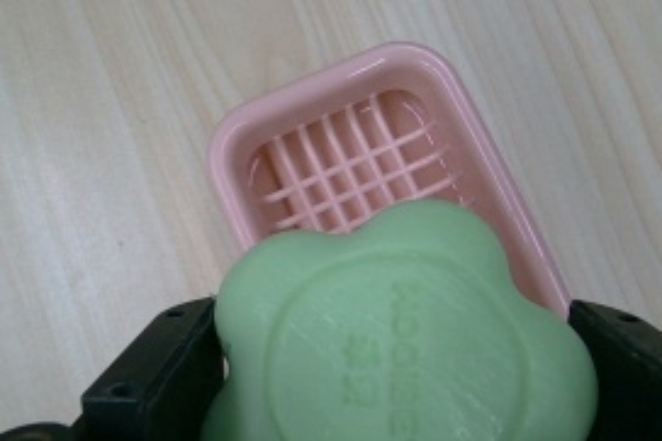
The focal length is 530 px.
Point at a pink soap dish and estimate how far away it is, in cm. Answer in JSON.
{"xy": [363, 140], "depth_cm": 17.7}
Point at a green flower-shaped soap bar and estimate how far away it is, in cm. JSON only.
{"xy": [407, 398], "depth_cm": 7.0}
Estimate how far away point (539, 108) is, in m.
0.20
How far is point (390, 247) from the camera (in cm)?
7.3
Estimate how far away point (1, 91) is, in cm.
19.8
